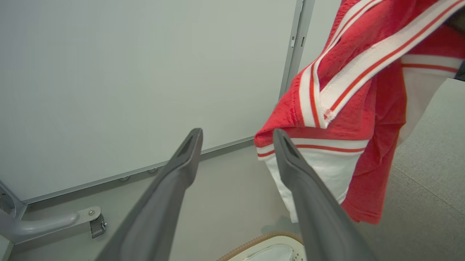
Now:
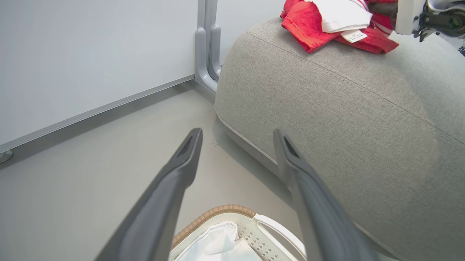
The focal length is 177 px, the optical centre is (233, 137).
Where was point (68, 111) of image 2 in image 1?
hidden
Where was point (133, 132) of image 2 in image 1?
[220, 171]
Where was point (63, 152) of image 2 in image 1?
hidden
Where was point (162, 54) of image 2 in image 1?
[247, 120]
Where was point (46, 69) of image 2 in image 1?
[184, 131]
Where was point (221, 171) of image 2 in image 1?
[281, 211]
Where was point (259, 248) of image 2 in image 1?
out of view
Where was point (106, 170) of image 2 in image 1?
[203, 195]
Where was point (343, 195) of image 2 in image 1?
[379, 246]
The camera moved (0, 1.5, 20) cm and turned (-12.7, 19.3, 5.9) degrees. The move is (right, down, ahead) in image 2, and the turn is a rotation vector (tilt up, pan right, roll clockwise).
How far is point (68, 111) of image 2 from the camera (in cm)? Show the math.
Match in image 1: hidden, so can't triangulate
Estimated depth: about 43.0 cm
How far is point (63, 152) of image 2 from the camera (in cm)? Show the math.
Match in image 1: hidden, so can't triangulate
Estimated depth: about 45.0 cm
